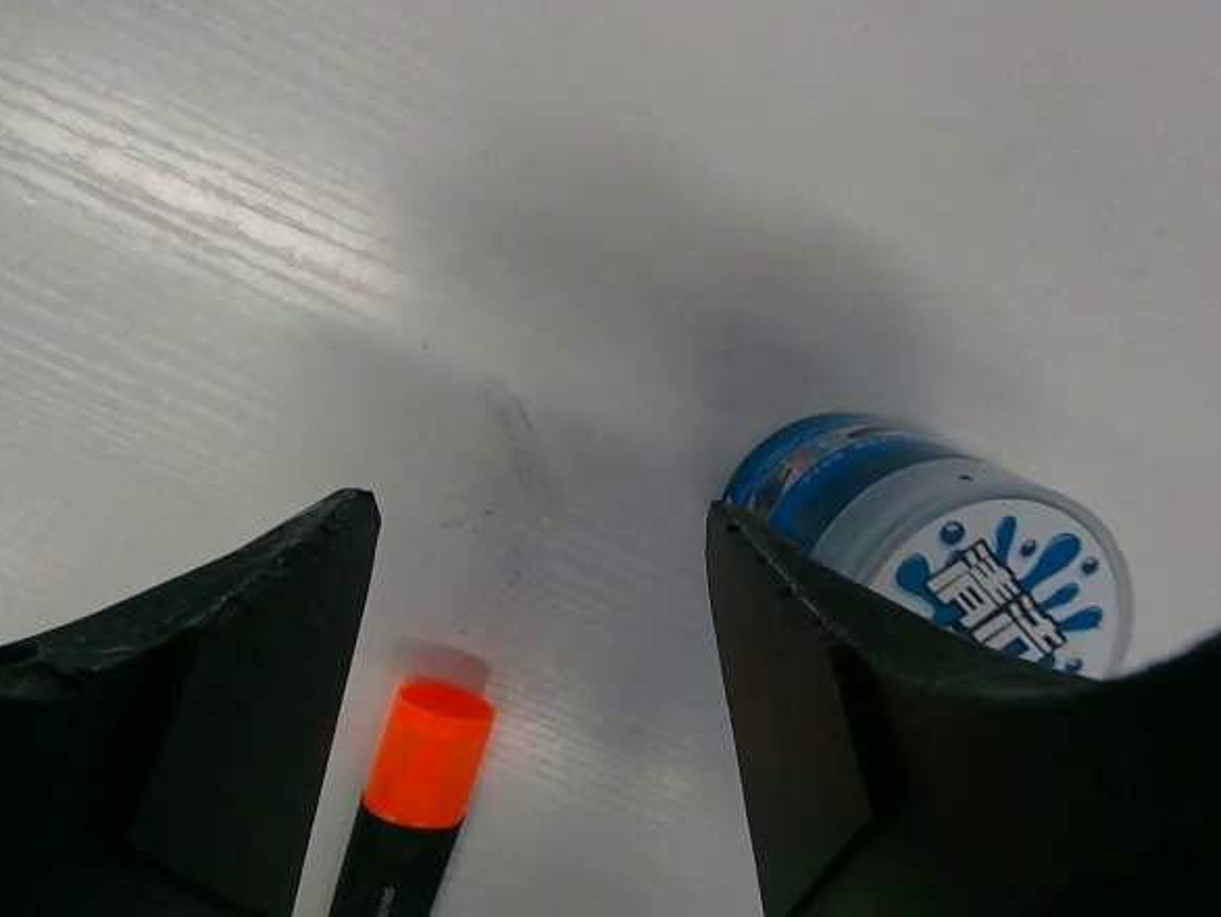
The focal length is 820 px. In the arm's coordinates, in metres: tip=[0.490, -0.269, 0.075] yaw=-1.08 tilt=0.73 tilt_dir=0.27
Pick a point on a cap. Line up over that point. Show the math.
Cap: pixel (436, 730)
Spot straight below the gripper: (502, 451)
Error right in the image: about -0.019 m
Error up in the image: about -0.067 m
Image right, in the arm's axes = (cos(yaw), sin(yaw)) = (cos(-1.08), sin(-1.08)) = (0.471, -0.882)
Image up, in the arm's axes = (-sin(yaw), cos(yaw)) = (0.882, 0.471)
Move = error right * image right + error up * image up = -0.019 * (0.471, -0.882) + (-0.067) * (0.882, 0.471) = (-0.068, -0.015) m
New position = tip + move = (0.490, -0.269) + (-0.068, -0.015) = (0.422, -0.284) m
Distance to move = sqrt((-0.068)^2 + (-0.015)^2) = 0.070 m
Lined up already (within 0.02 m)? 0.070 >= 0.02, so no
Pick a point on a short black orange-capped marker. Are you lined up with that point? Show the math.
Short black orange-capped marker: pixel (424, 780)
Spot straight below the gripper: (502, 451)
Error right in the image: about -0.022 m
Error up in the image: about -0.080 m
Image right, in the arm's axes = (cos(yaw), sin(yaw)) = (cos(-1.08), sin(-1.08)) = (0.471, -0.882)
Image up, in the arm's axes = (-sin(yaw), cos(yaw)) = (0.882, 0.471)
Move = error right * image right + error up * image up = -0.022 * (0.471, -0.882) + (-0.080) * (0.882, 0.471) = (-0.081, -0.018) m
New position = tip + move = (0.490, -0.269) + (-0.081, -0.018) = (0.409, -0.287) m
Distance to move = sqrt((-0.081)^2 + (-0.018)^2) = 0.083 m
Lined up (within 0.02 m)? 0.083 >= 0.02, so no
